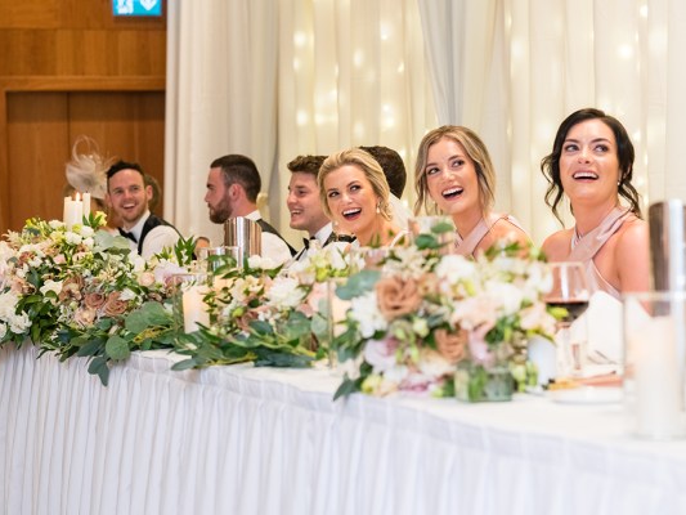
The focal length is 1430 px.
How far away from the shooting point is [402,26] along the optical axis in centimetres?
818

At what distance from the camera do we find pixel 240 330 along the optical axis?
347 cm

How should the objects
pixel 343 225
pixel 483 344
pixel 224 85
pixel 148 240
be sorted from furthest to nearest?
pixel 224 85 → pixel 148 240 → pixel 343 225 → pixel 483 344

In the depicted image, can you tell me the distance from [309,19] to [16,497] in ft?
18.4

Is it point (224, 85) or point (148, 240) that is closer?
point (148, 240)

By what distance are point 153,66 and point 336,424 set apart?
9050mm

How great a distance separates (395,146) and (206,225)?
230cm

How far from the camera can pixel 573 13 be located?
245 inches

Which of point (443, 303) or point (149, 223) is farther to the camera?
point (149, 223)

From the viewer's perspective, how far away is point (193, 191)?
10142mm

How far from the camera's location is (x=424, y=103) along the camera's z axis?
8.20 metres

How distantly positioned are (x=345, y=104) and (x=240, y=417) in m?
5.77

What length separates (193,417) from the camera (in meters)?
3.48

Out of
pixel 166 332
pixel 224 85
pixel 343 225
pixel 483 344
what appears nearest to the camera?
pixel 483 344

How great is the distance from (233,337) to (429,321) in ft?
3.36

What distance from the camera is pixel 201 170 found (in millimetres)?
10157

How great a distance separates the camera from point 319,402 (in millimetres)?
2848

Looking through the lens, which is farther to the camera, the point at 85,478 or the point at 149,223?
the point at 149,223

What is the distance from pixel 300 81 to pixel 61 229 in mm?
4980

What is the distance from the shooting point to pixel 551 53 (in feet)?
21.0

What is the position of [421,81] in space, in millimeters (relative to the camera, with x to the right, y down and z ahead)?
(449, -1004, 8176)

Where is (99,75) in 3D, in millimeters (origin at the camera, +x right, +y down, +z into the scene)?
(-1942, -1454, 11447)

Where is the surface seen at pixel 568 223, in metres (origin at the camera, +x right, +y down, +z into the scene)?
(0.99, -0.15, 6.30)
